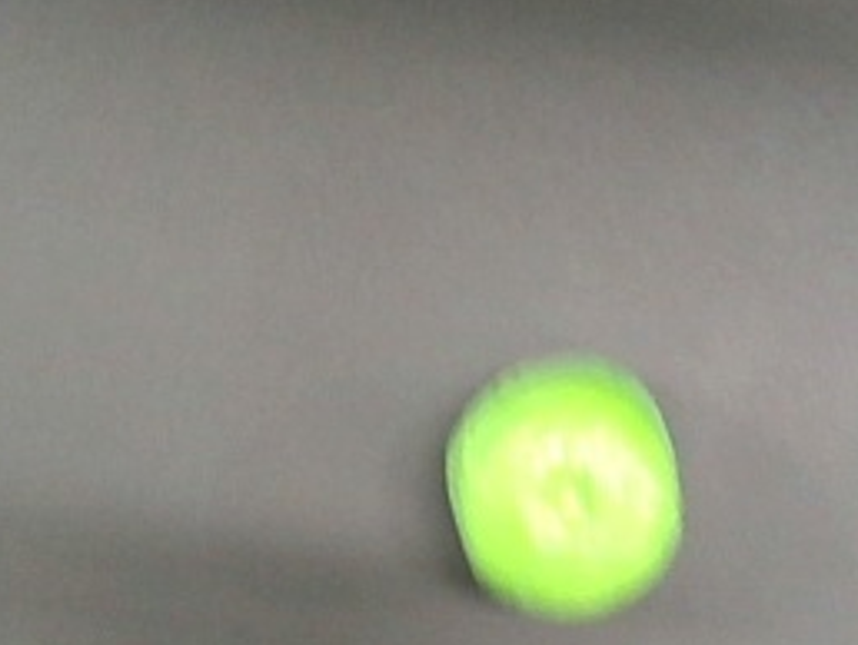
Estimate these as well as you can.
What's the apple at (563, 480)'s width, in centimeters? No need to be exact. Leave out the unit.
6

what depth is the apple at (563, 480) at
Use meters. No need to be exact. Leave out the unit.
0.34

